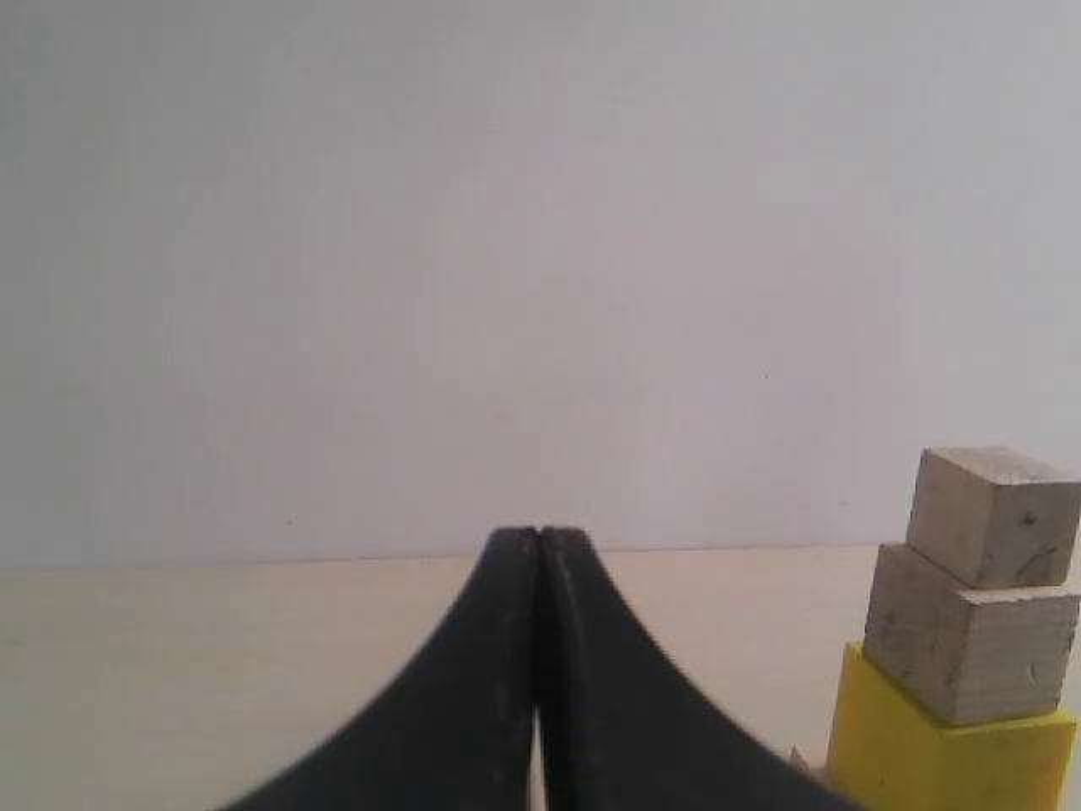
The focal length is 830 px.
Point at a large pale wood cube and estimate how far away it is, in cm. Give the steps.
Location: (982, 658)
Endpoints: (944, 722), (978, 590)
Size in the image = √((978 − 944)² + (722 − 590)²) = 136 px
Actual size ≈ 5.1 cm
Distance from the camera = focal length × actual size ÷ size in the image = 830 × 5.1 ÷ 136 = 31.1 cm
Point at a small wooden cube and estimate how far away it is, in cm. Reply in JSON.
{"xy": [997, 511], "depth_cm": 29.3}
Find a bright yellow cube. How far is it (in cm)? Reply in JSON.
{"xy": [899, 759], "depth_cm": 31.8}
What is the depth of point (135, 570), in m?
0.66
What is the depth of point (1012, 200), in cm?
75.5
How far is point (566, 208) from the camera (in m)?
0.67
